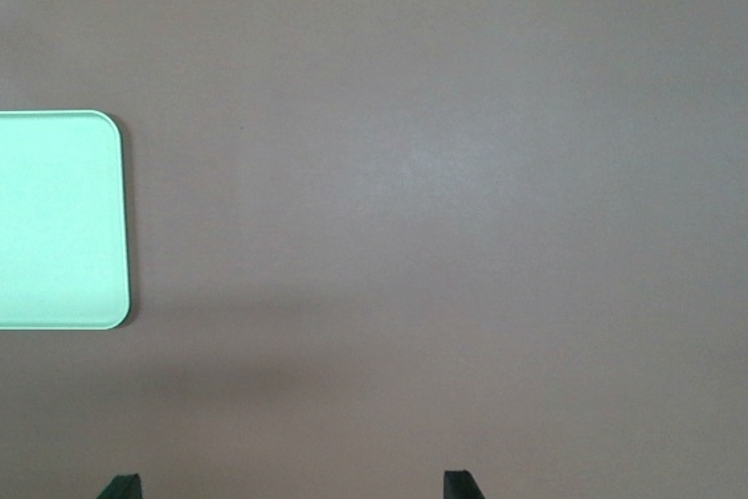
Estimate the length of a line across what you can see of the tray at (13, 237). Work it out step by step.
Physical span ≈ 26.5 cm
Opposite edges: (15, 113), (15, 327)
Span in the image = 327 - 113 = 214 px
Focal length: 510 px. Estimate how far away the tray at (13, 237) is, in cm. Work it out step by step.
Distance from the camera = focal length × physical span / span in the image = 510 × 26.5 / 214 = 63.2 cm
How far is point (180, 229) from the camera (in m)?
0.629
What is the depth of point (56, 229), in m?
0.631
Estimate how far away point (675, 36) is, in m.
0.576
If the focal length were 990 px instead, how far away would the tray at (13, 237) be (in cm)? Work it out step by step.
Distance from the camera = focal length × physical span / span in the image = 990 × 26.5 / 214 = 122.6 cm
